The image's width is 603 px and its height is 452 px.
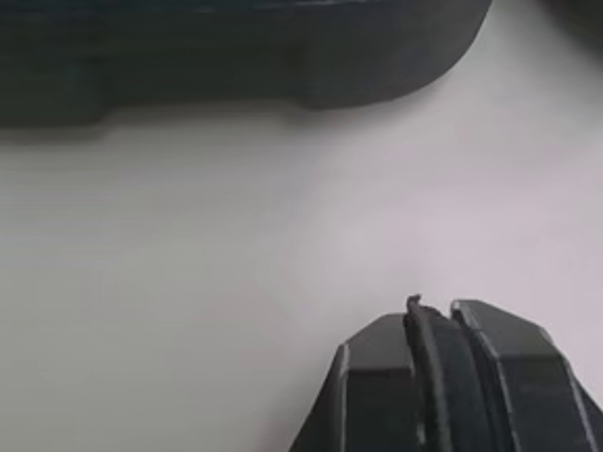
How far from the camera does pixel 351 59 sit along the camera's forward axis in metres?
0.10

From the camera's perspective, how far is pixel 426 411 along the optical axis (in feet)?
0.23

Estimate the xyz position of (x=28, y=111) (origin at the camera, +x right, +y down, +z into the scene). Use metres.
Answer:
(-0.034, -0.014, 0.107)

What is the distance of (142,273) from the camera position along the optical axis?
0.11m

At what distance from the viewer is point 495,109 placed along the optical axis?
4.94 inches

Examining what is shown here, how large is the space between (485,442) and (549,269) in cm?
5.3

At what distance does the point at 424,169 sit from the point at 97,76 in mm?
47

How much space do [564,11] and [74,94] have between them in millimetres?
81

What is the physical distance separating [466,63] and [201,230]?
0.167 feet

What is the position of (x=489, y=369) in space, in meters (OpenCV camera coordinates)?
(0.017, 0.013, 0.072)

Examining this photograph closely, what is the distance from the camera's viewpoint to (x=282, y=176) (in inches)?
4.63

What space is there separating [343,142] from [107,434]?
5.2 centimetres

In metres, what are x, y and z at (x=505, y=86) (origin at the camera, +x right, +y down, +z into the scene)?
(0.032, -0.022, 0.127)

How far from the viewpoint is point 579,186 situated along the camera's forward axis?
0.12 m

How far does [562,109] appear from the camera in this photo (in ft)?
0.41

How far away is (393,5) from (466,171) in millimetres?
30

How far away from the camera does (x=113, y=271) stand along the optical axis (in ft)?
0.36

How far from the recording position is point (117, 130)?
0.393ft
